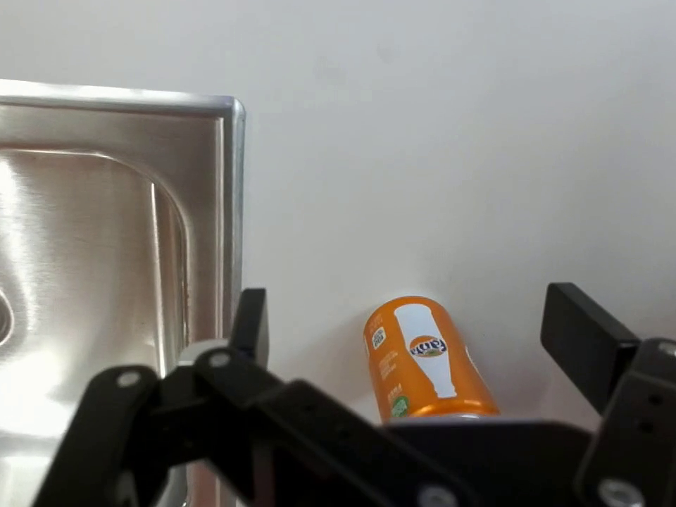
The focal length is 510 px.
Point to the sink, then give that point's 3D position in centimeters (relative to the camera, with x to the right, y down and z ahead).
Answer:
[208, 226], at (-7.4, -1.5, 28.8)

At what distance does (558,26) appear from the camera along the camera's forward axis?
0.261 metres

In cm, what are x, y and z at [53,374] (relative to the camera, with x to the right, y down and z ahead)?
(-24.8, 10.6, 43.5)

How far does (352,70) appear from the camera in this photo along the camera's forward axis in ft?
0.857

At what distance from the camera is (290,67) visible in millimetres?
258

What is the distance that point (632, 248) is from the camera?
12.60 inches

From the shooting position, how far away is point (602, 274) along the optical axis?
32.6cm

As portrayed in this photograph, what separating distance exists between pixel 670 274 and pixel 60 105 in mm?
365

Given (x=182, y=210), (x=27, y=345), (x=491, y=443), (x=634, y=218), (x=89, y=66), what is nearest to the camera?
(x=491, y=443)

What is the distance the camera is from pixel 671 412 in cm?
8.9

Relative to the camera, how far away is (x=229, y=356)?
0.113m

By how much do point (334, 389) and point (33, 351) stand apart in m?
0.266

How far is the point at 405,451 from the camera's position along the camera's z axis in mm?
78

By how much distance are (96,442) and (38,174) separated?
1.059 ft

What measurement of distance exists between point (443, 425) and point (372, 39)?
212 millimetres

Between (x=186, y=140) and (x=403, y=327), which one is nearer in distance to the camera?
(x=186, y=140)

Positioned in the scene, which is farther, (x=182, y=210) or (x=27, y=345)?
(x=27, y=345)

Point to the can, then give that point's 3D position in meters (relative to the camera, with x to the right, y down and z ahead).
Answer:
(426, 359), at (0.045, 0.054, 0.265)

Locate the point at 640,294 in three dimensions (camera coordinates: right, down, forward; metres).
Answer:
(0.189, 0.026, 0.335)
